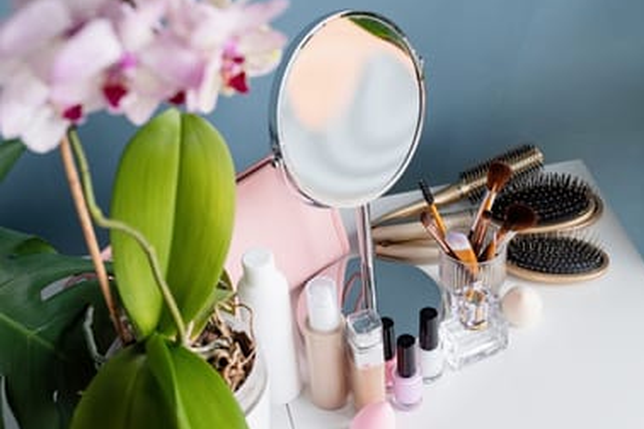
depth at the lotion bottle seen at (271,322) (m) ... 1.56
breadth of the lotion bottle seen at (271,322) (m) ... 0.04
the foundation bottle seen at (326,344) longest dimension (m) ... 0.12
